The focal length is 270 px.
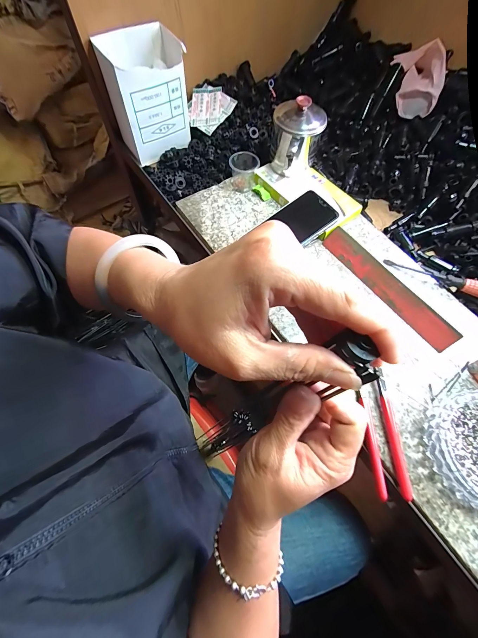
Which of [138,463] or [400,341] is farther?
[400,341]

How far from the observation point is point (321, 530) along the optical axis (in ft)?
1.322

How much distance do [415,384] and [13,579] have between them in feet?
1.360

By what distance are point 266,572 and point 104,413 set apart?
7.29 inches

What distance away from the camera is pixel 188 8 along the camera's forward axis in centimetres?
50.2

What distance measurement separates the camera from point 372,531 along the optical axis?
2.833 feet

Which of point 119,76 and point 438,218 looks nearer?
point 119,76

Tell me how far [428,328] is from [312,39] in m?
0.748

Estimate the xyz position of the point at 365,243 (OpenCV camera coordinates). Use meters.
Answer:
(0.212, -0.127, 0.462)

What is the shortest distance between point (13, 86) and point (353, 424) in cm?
105.8

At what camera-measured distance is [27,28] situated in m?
0.689

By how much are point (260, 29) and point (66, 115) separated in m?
0.599

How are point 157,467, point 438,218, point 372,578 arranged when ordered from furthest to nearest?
point 372,578 → point 438,218 → point 157,467

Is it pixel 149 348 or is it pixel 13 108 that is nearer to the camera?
pixel 149 348

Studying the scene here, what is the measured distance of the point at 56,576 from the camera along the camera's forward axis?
16.5cm

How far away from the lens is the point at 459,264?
448 millimetres

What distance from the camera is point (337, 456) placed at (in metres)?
0.170

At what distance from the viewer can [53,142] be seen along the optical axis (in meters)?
0.892

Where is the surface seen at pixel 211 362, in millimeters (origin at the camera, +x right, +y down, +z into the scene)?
(-13, 21, 131)

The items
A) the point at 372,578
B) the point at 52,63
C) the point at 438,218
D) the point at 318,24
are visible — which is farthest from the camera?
the point at 372,578

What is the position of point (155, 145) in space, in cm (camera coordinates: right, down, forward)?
(-16.0, -33.2, 52.5)

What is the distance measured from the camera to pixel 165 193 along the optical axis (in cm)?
50.4

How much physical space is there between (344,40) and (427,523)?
0.914m
